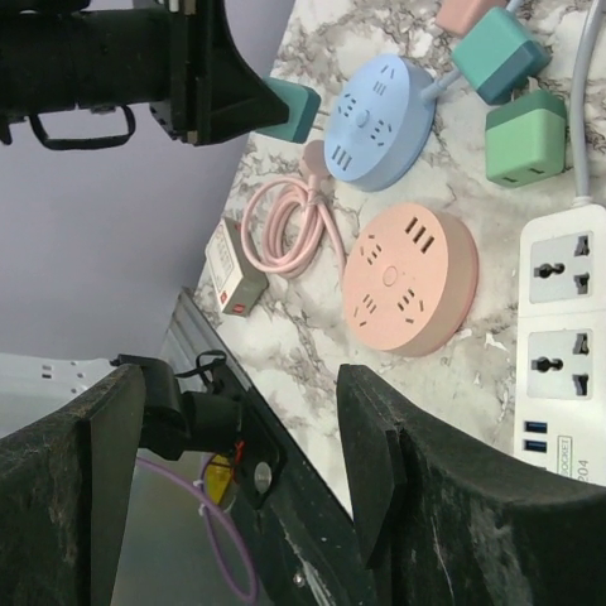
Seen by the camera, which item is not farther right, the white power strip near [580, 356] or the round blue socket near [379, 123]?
the round blue socket

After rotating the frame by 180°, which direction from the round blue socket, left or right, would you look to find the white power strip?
left

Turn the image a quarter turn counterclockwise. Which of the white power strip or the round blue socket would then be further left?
the round blue socket

